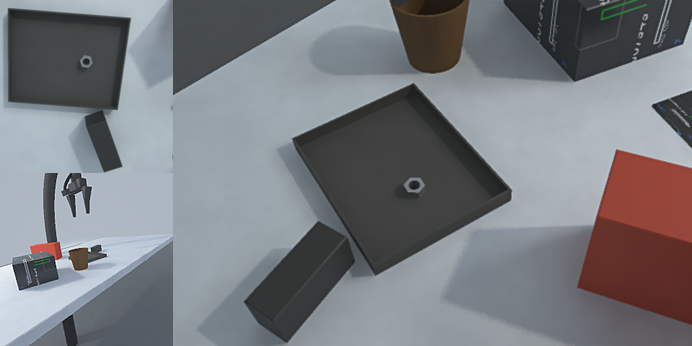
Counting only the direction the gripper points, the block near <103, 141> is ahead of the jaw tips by 17.2 centimeters.
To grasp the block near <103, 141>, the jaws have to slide right.
